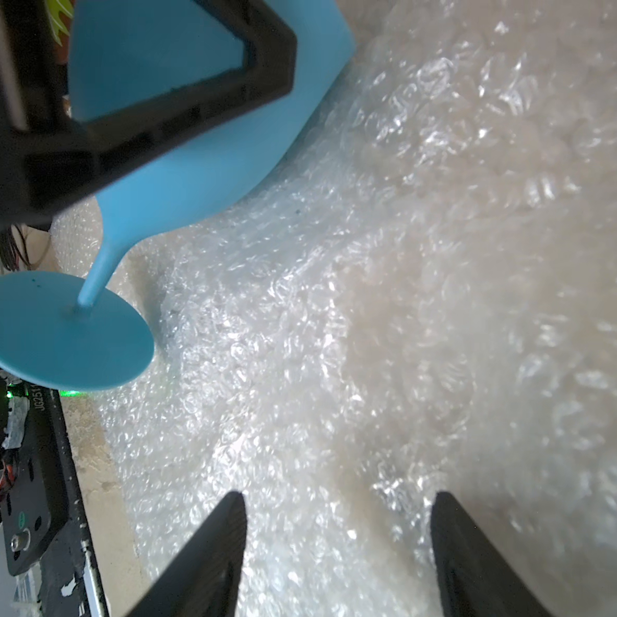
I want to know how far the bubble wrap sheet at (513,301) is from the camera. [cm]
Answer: 10.6 cm.
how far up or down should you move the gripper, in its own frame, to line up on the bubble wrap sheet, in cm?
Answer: Up by 4.3 cm.
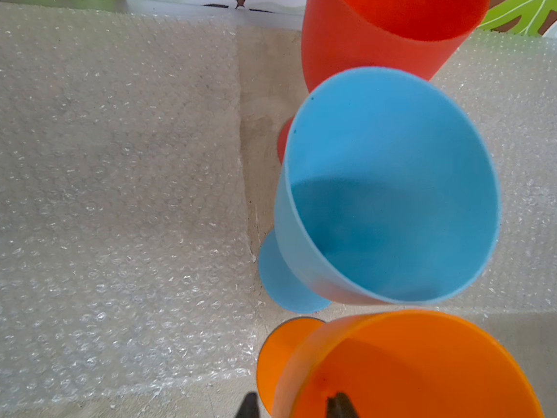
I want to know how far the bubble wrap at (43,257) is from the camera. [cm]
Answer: 23.8 cm.
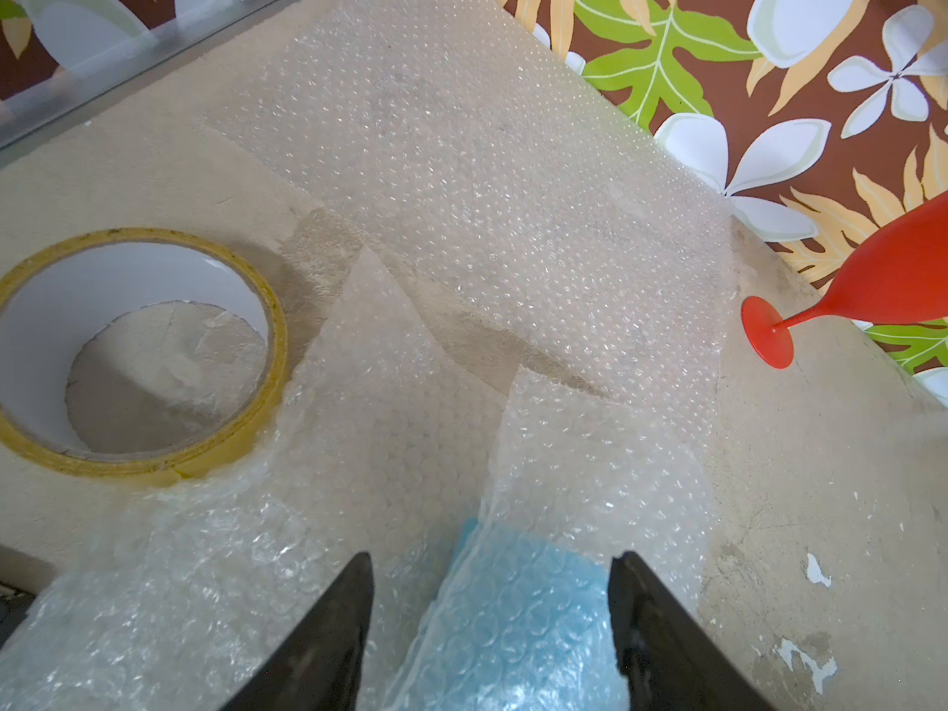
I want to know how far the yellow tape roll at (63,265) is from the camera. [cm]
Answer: 14.0 cm.
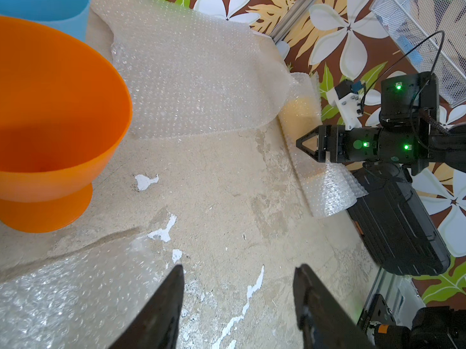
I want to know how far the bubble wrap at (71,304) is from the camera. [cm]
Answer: 19.7 cm.
